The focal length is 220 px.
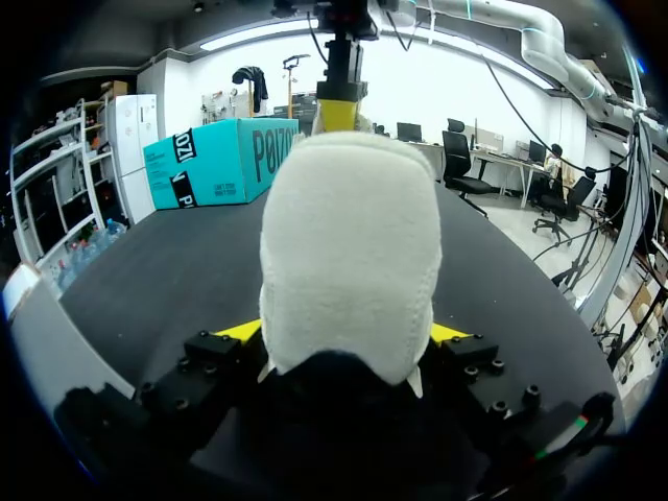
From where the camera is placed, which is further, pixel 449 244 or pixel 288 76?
pixel 288 76

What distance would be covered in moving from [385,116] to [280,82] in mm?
1576

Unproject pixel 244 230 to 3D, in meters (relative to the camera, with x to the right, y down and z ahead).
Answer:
(-0.129, -0.021, 0.281)

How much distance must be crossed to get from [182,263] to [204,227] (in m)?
0.101

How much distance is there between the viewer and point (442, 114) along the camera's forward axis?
2.585 m

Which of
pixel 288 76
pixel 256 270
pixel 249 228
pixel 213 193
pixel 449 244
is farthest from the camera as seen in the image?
pixel 288 76

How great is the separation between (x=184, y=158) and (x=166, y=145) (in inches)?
2.41

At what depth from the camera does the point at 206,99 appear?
8.095ft

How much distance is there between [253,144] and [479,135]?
356.2cm

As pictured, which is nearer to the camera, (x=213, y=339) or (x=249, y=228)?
(x=213, y=339)

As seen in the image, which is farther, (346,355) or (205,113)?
(205,113)

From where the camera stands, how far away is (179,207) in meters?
0.379

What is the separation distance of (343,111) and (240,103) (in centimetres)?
340.9

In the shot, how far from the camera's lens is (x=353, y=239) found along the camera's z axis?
58 millimetres

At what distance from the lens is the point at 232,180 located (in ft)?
1.143

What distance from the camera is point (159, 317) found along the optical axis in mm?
137

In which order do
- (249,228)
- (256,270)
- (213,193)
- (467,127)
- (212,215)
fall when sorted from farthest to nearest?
(467,127) > (213,193) > (212,215) > (249,228) > (256,270)

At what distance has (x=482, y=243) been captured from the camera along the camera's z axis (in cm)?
24.5

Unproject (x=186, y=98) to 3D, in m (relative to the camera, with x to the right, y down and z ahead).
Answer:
(-2.467, -2.366, 2.290)

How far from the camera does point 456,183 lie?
2.046m

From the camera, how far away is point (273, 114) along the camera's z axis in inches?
96.97

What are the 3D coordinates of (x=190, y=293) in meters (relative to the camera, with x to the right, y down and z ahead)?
(-0.139, 0.046, 0.168)

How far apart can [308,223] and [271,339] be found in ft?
0.127
